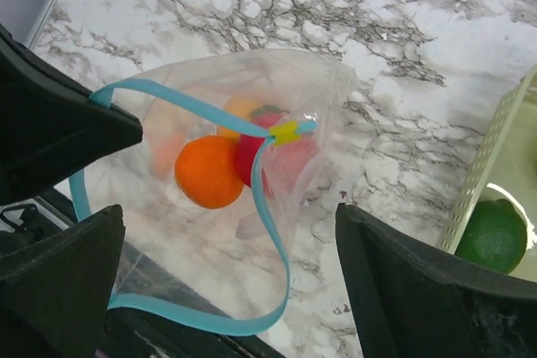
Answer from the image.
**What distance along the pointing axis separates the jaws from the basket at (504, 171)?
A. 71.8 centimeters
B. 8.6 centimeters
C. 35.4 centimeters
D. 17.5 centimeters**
D

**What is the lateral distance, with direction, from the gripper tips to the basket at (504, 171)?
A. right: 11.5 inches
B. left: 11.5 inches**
A

